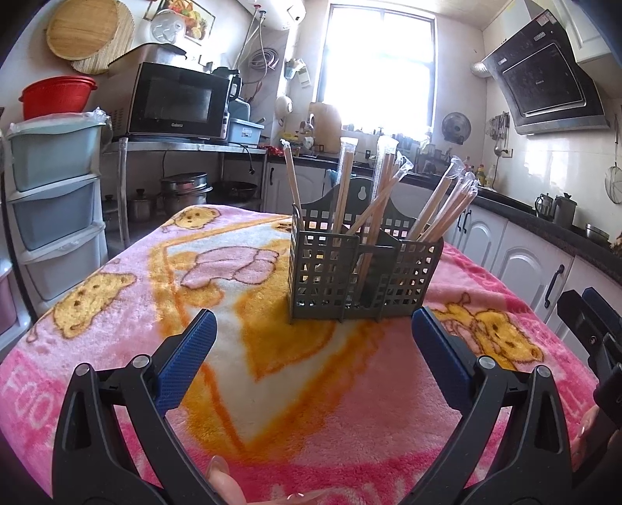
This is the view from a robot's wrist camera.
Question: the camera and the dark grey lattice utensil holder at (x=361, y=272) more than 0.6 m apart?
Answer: no

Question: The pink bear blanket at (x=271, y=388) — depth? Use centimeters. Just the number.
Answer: 17.3

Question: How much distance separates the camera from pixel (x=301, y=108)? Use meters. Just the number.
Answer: 1.940

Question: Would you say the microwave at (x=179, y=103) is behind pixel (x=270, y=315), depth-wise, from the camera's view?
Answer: yes

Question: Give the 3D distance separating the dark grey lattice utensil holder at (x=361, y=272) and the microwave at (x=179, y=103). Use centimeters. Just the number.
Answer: 83.7

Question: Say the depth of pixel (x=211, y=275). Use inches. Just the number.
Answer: 12.9

